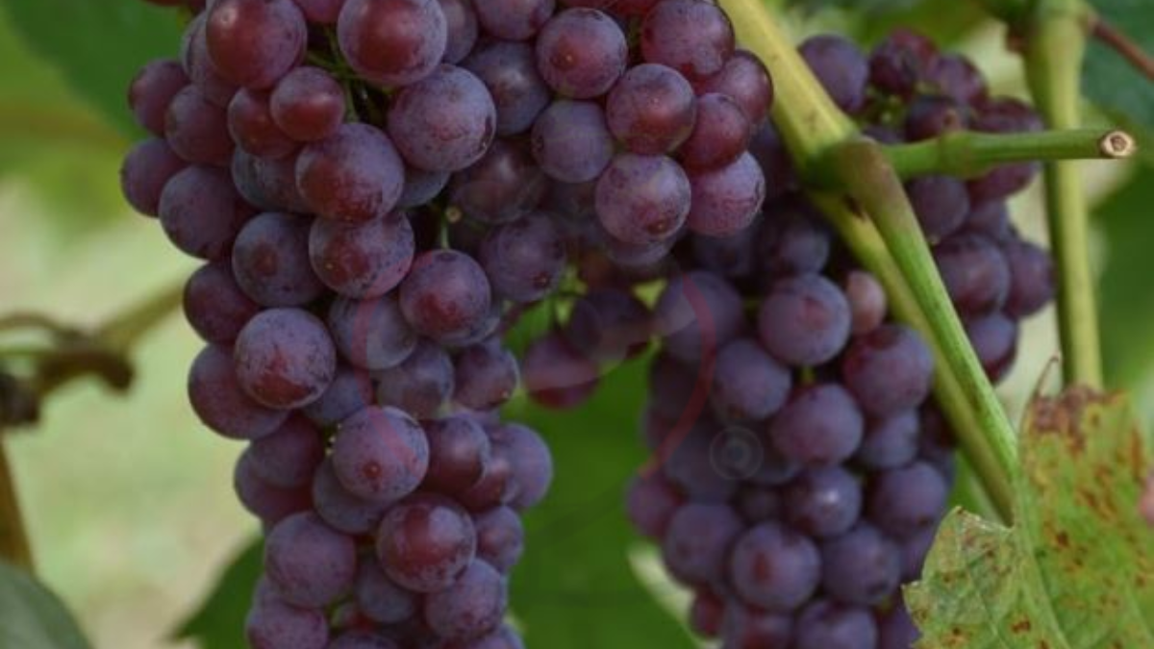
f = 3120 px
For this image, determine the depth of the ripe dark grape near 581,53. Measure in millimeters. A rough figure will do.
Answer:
Somewhere near 486 millimetres.
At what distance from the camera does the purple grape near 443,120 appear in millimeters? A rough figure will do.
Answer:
About 479 millimetres from the camera.
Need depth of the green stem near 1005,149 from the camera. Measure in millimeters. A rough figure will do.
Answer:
About 513 millimetres.
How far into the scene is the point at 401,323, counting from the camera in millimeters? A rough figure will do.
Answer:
Roughly 505 millimetres from the viewpoint.
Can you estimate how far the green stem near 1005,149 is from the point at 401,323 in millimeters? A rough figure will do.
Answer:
Estimated: 103 millimetres.
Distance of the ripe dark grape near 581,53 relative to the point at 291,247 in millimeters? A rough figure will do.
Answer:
Somewhere around 57 millimetres.
